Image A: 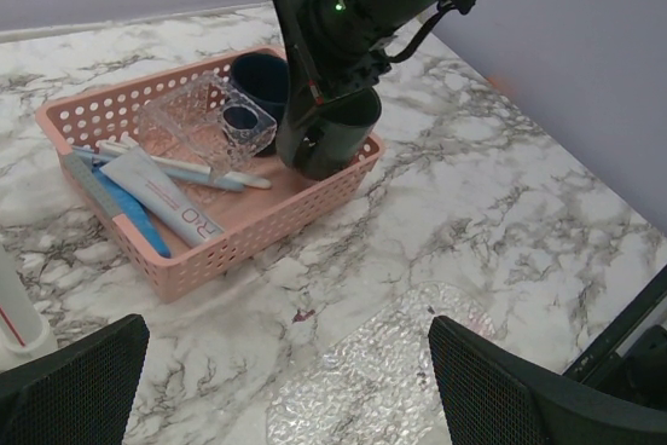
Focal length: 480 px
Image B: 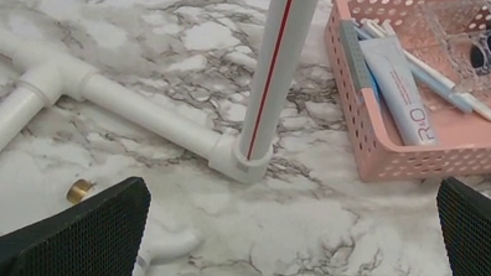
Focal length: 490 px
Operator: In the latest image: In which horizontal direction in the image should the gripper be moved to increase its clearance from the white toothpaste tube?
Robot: left
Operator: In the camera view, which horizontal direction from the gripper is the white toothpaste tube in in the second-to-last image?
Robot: left
